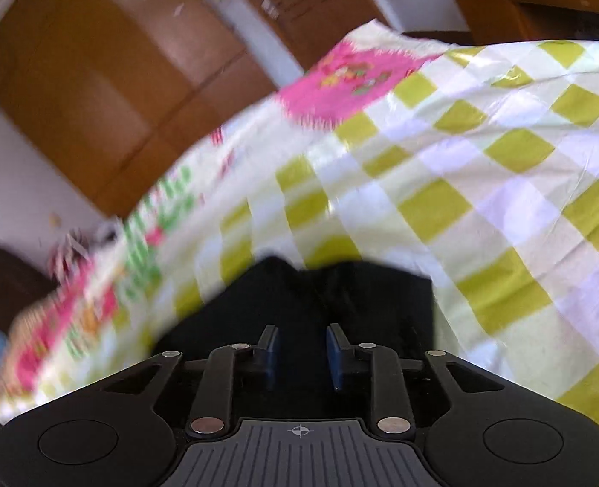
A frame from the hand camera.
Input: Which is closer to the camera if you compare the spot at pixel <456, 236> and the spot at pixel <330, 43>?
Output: the spot at pixel <456, 236>
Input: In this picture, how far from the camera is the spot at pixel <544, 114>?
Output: 239 mm
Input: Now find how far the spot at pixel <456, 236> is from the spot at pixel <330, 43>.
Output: 2619 mm
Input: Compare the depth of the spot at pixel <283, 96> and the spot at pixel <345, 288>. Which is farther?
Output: the spot at pixel <283, 96>
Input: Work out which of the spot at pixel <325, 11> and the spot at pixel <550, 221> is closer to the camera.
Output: the spot at pixel <550, 221>
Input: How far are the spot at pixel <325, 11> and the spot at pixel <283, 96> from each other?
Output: 1974 mm
